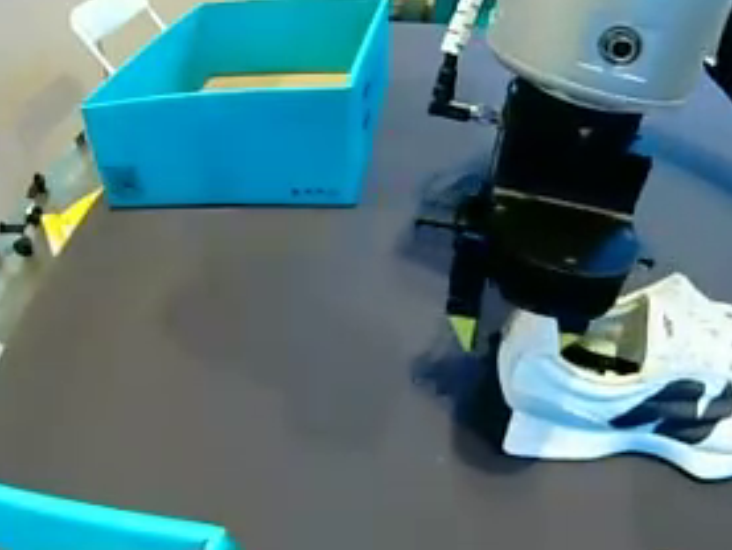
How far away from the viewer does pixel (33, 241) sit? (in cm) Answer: About 193.4 cm from the camera.
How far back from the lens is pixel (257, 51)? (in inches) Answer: Looks like 33.4 in.
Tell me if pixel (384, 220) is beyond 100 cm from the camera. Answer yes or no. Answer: No
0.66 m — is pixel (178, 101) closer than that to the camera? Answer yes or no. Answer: Yes
